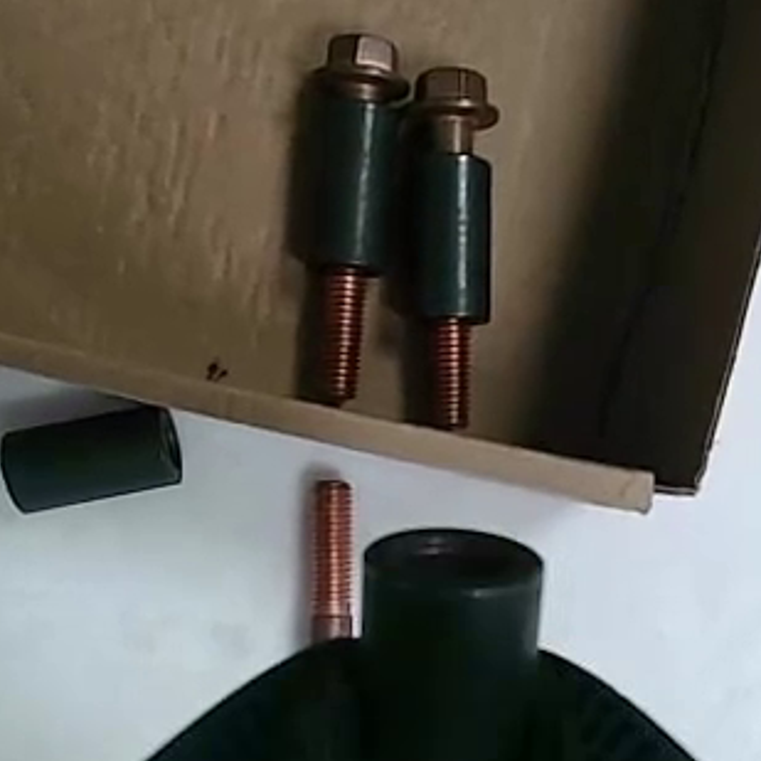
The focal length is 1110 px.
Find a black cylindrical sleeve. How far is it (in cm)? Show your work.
Position in the image: (451, 624)
Edges: (362, 711), (527, 718)
Apparent size = √((527 - 362)² + (718 - 711)²) = 165 px
Physical size ≈ 1.9 cm
Distance from the camera = focal length · physical size / apparent size = 1110 · 1.9 / 165 = 12.8 cm
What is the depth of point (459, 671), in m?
0.124
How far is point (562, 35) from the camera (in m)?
0.242
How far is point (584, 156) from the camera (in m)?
0.242
